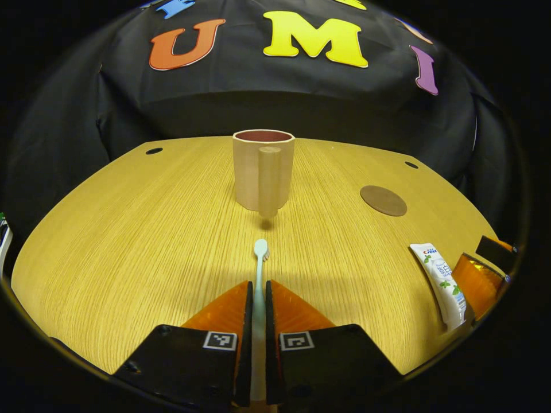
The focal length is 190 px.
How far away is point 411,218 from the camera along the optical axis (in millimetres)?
243

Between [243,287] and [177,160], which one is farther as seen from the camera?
[177,160]

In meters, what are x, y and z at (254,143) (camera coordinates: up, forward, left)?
(0.076, 0.182, 0.021)

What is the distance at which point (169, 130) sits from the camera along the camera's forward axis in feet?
1.695

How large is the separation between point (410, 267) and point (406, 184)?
0.268 meters

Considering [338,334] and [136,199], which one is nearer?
[338,334]

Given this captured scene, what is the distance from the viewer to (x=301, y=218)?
22.8 centimetres

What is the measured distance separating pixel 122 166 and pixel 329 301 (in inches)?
20.89

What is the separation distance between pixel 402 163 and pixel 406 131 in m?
0.197

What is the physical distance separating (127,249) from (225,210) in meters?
0.139

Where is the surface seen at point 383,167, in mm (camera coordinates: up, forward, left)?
(115, 409, -282)

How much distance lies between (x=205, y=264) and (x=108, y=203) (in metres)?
0.236

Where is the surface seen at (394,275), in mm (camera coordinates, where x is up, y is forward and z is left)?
(-83, 158, -132)

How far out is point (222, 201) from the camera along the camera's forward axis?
0.247m

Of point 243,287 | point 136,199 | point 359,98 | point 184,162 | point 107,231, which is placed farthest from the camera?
point 359,98

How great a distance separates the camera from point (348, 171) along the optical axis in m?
0.359

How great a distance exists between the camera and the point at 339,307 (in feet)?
0.431

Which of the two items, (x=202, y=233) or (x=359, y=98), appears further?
(x=359, y=98)

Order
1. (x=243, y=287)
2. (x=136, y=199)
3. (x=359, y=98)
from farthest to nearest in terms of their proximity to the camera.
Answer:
(x=359, y=98)
(x=136, y=199)
(x=243, y=287)

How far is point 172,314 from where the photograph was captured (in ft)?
0.366

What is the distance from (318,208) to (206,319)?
20.7 cm

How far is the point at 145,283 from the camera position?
12.9 centimetres

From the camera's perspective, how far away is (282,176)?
21.7cm
